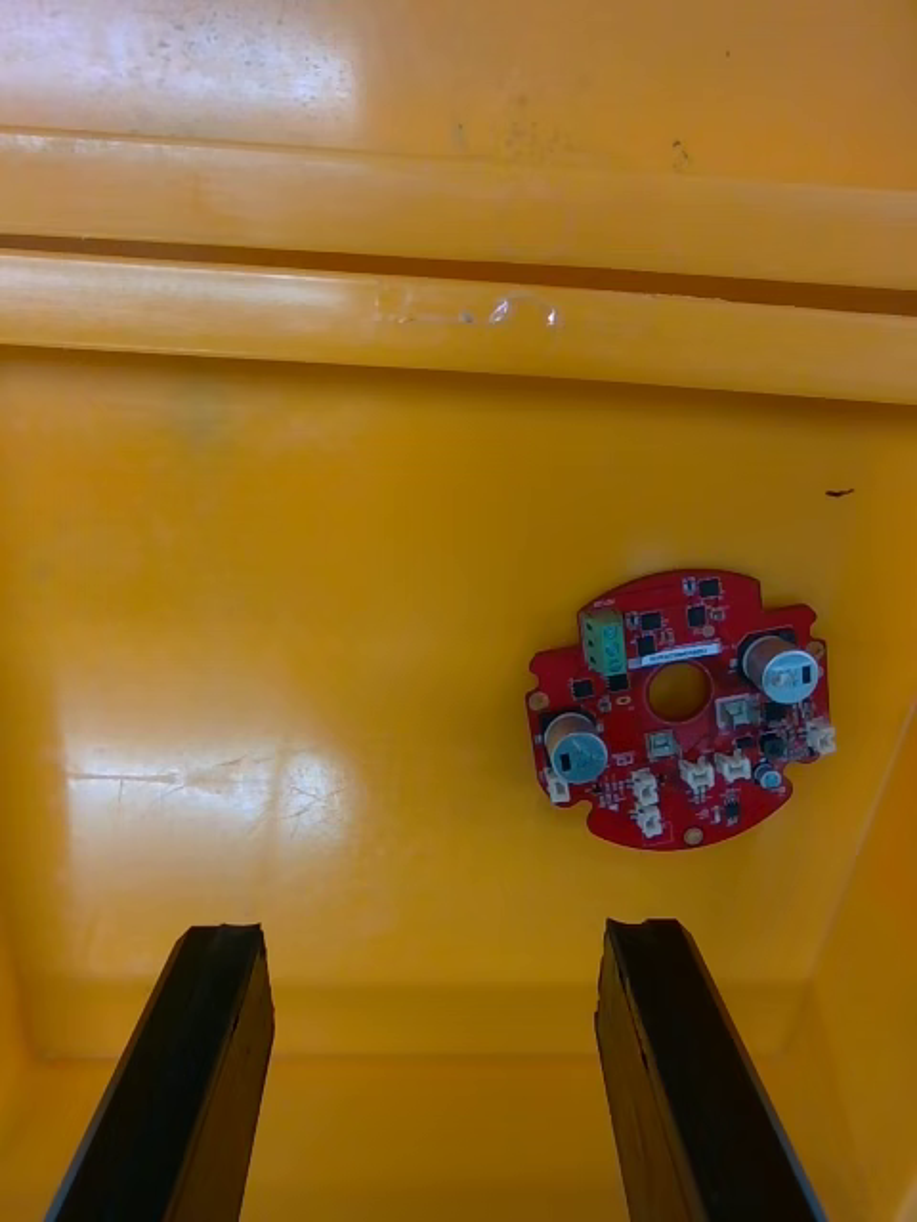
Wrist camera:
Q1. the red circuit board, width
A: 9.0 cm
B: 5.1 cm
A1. A

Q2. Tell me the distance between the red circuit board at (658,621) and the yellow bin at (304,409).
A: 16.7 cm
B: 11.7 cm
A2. B

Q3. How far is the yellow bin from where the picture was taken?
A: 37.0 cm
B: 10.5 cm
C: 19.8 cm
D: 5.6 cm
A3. C

